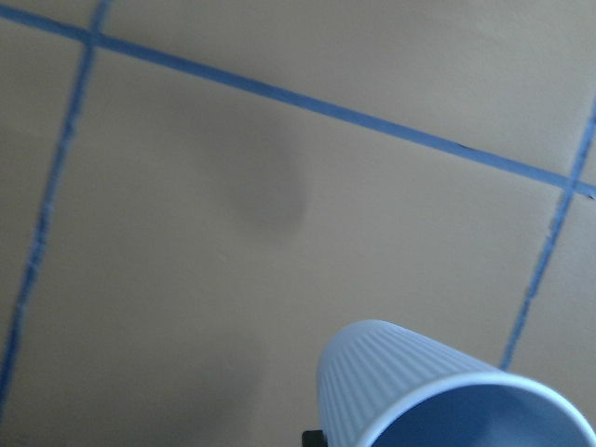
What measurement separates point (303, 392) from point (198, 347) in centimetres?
9.5

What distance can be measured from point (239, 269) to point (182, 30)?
0.188 metres

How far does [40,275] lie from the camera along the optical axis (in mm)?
338

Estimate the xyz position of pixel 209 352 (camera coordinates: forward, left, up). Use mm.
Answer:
(356, 73, -104)

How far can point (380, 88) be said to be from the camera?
0.341m

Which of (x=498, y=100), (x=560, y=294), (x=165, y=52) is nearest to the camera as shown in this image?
(x=165, y=52)

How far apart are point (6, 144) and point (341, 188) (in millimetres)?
257

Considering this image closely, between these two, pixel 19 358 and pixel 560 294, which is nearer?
pixel 19 358

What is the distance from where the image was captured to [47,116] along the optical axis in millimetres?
324

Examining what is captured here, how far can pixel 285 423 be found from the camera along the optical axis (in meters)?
0.367

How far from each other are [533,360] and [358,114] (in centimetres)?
26.2

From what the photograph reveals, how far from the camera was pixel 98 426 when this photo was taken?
1.167ft

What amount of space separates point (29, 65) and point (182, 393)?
0.280m

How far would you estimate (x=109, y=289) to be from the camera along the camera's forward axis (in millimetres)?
343

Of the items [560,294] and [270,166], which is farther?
[560,294]

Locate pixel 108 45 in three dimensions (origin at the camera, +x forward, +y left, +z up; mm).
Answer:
(322, 141, 135)

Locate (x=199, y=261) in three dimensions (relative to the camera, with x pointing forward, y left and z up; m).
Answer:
(0.346, 0.079, -0.028)

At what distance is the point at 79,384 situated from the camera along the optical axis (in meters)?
0.350

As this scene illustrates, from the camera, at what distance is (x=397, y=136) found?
34.6 centimetres

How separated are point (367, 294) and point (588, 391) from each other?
22.2 cm

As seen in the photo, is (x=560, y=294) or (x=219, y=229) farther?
(x=560, y=294)

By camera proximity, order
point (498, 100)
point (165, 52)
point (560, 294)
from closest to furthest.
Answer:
point (165, 52) < point (498, 100) < point (560, 294)

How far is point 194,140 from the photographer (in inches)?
13.18
